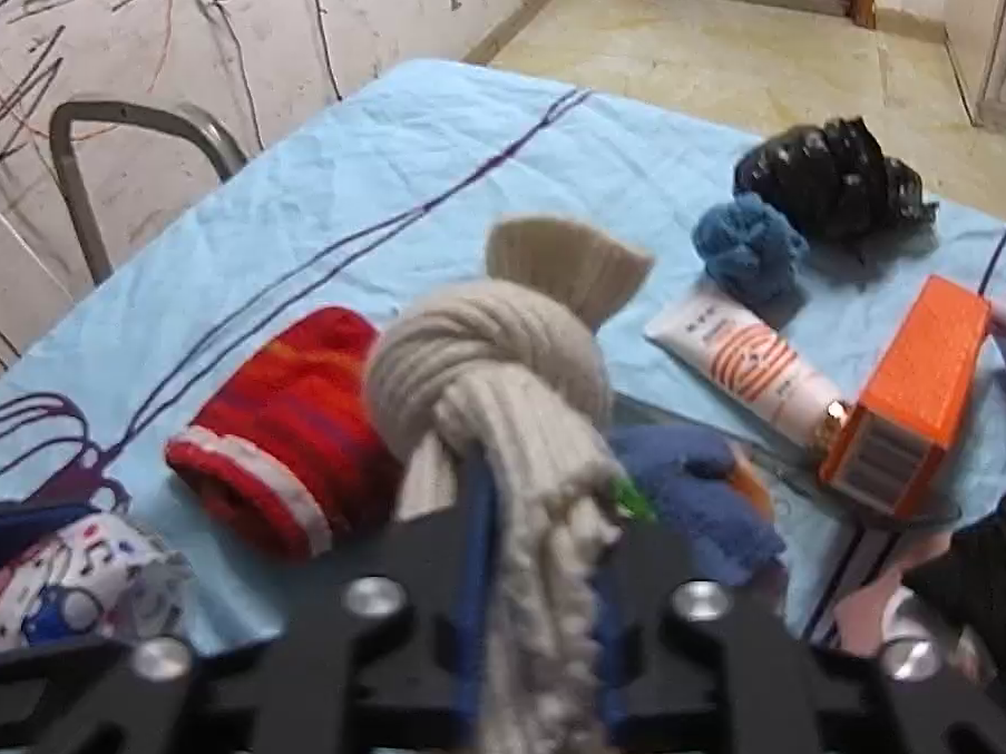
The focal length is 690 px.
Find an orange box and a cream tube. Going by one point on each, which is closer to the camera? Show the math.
Orange box: at (910, 401), depth ~ 13.5 cm
Cream tube: at (744, 362), depth ~ 19.1 cm
Compare the depths: 13.5 < 19.1
Closer: orange box
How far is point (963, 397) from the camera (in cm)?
13.8
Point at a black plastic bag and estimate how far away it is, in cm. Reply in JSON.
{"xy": [831, 180], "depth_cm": 22.0}
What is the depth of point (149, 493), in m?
0.183
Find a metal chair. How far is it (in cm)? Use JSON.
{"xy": [69, 170], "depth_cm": 52.9}
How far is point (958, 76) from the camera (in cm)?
179.0
